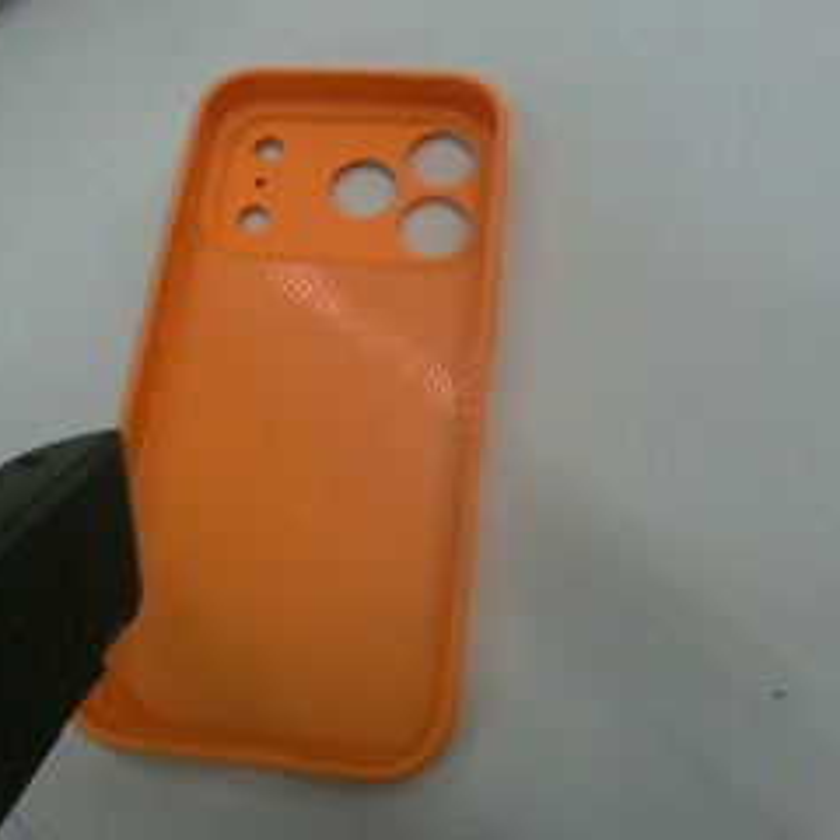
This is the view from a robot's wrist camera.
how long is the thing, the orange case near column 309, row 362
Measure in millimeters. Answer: 161 millimetres
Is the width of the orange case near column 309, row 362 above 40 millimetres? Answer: yes
